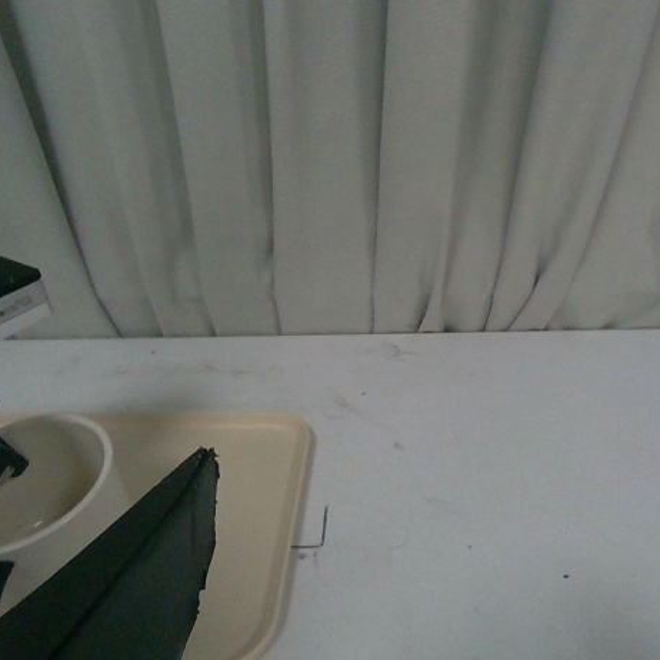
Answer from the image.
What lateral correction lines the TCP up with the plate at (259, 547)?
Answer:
left by 0.094 meters
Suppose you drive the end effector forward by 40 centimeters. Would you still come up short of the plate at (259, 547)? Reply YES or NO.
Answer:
NO
